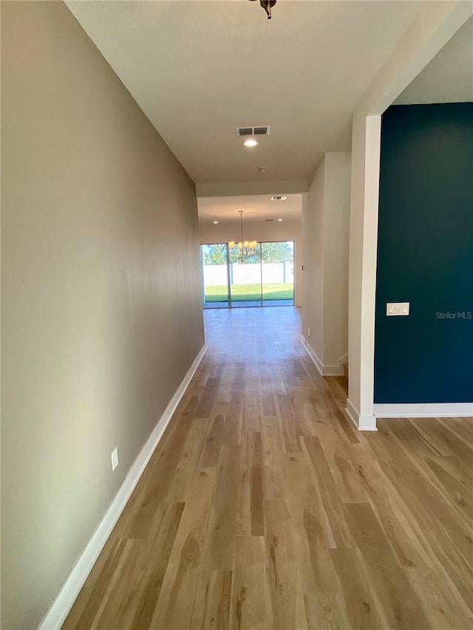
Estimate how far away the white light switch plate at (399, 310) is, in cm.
285.5
